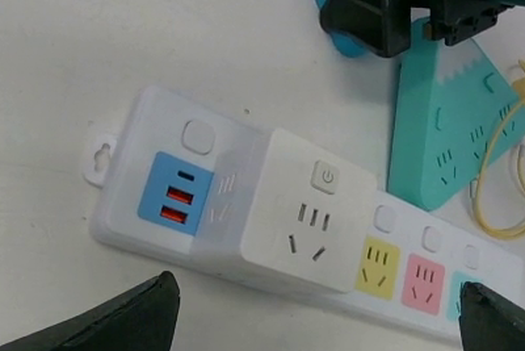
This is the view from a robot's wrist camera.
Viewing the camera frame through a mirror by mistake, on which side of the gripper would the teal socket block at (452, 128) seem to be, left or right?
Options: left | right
left
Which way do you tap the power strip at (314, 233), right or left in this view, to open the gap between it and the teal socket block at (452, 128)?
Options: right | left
left
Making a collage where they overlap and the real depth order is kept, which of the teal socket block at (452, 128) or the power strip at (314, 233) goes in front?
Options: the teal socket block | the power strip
the power strip
